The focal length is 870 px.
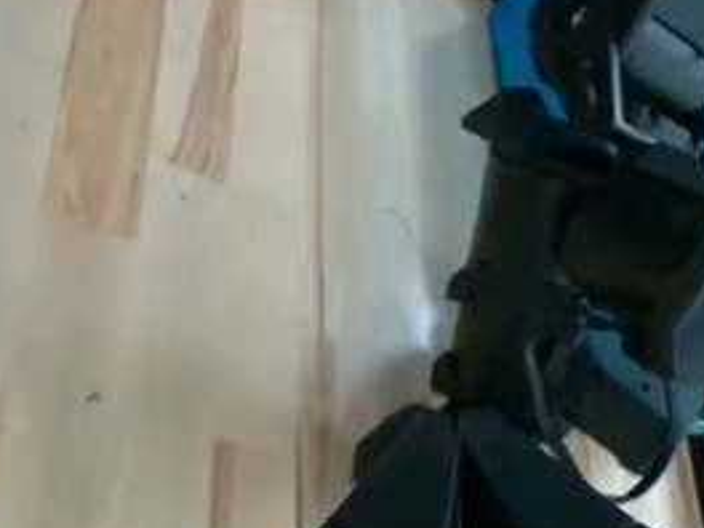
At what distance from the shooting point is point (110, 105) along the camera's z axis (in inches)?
15.96

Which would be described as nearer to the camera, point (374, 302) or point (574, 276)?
point (574, 276)

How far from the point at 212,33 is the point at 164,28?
0.03m

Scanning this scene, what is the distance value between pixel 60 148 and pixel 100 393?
0.356 feet

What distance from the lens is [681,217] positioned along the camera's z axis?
0.990 ft

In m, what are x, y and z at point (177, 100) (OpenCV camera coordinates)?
(-0.085, -0.079, 0.433)

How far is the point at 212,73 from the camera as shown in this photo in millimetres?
458

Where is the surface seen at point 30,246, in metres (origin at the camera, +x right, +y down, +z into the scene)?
(-0.127, -0.006, 0.350)

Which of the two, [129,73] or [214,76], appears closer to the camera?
[129,73]

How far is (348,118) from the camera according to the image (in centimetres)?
51.9

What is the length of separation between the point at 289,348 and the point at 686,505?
13.75 inches

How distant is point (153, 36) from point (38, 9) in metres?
0.06

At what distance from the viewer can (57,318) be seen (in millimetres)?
344

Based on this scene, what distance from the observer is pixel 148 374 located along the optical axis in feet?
1.18

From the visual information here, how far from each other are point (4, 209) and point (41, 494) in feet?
0.37

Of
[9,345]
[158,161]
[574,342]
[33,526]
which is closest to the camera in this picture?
[33,526]

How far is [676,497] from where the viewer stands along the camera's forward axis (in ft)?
1.95

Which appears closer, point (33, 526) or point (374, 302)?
point (33, 526)

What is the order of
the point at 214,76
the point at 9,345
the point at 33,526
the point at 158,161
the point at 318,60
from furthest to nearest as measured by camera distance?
the point at 318,60 → the point at 214,76 → the point at 158,161 → the point at 9,345 → the point at 33,526

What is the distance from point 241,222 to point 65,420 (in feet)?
0.45

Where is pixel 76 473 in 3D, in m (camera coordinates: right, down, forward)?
(-0.102, 0.078, 0.323)

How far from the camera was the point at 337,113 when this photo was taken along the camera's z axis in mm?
513

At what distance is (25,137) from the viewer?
368 mm
